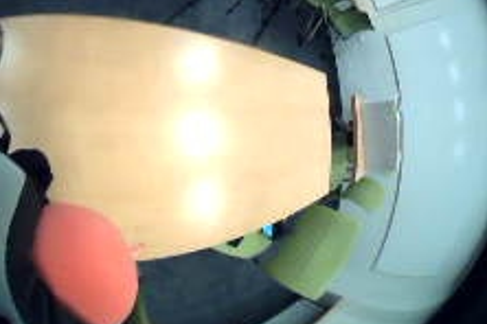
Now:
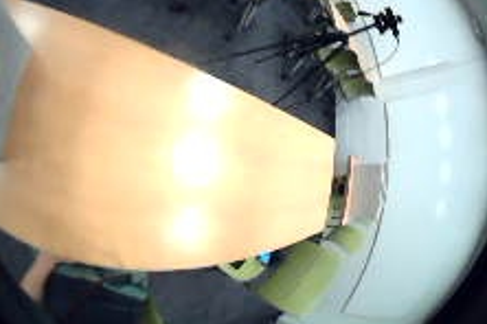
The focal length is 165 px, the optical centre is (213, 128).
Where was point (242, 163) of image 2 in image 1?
[154, 112]
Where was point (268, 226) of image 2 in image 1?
[235, 200]
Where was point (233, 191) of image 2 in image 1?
[147, 156]
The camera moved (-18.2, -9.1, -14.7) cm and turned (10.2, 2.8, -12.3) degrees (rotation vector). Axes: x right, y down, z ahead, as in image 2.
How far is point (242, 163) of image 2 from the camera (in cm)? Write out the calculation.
Same point in image 1: (154, 112)
Lens distortion: small
Corrected for the turn = (154, 112) rotated by (-10.2, -2.8, 12.3) degrees = (147, 128)
Parallax in x = 147 - 242 = -95 px
Pixels from centre = 147 - 213 = -66 px
Depth = (focal length × move right - pixels from centre × move ahead) / parallax = (165 × (-18.2) - (-66) × (-14.7)) / (-95) = (-3003 - 970.2) / (-95) = -3973.2 / (-95) = 41.8 cm
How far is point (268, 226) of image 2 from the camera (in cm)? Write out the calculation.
Same point in image 1: (235, 200)
Lens distortion: too large to triangulate
Depth by eye ≈ 45.5 cm
